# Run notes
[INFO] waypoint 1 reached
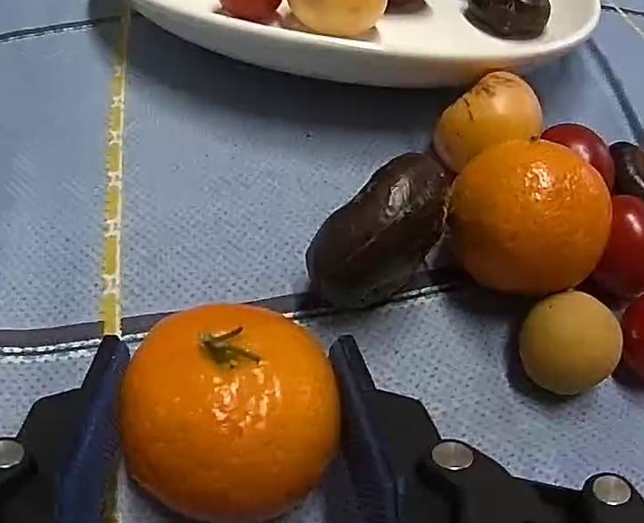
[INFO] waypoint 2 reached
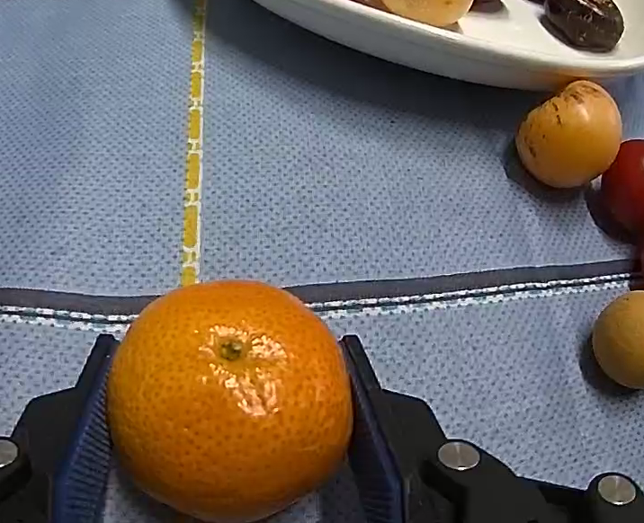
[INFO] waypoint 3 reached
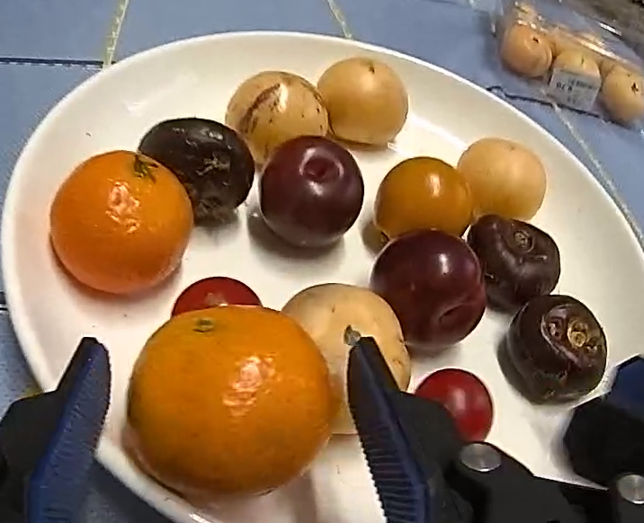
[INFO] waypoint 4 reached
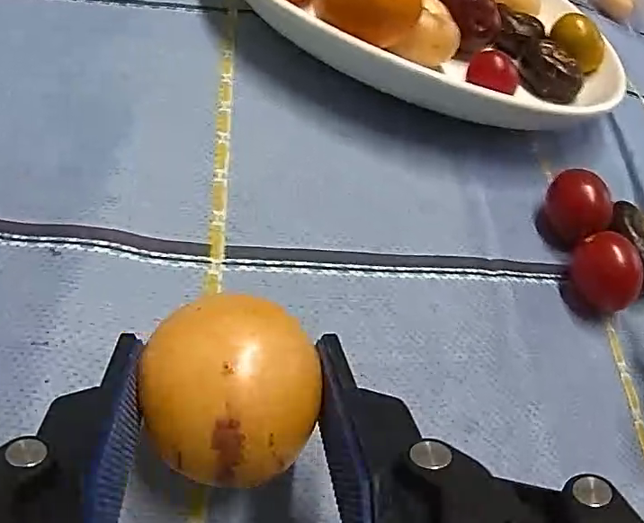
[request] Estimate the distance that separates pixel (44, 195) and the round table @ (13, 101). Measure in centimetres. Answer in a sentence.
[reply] The 3D distance between pixel (44, 195) and the round table @ (13, 101) comes to 5.8 cm.
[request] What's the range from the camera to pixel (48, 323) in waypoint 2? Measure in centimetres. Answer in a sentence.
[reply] The depth of pixel (48, 323) in waypoint 2 is 12.7 cm.
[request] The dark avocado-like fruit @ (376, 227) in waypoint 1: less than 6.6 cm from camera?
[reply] No.
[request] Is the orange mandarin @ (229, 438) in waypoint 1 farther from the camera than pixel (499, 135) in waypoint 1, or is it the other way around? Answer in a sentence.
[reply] From the camera's viewpoint, the farther of the orange mandarin @ (229, 438) in waypoint 1 and pixel (499, 135) in waypoint 1 is pixel (499, 135) in waypoint 1.
